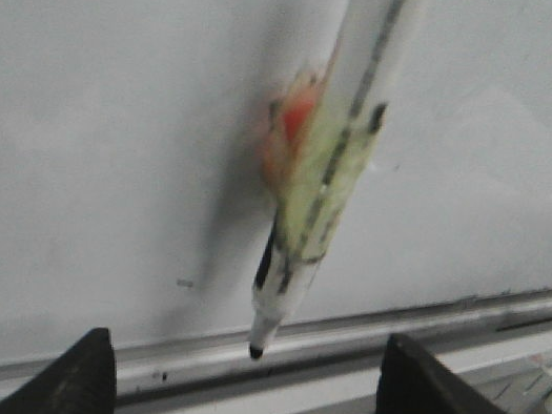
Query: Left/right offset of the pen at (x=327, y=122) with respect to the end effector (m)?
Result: right by 0.017
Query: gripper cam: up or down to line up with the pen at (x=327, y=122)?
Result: up
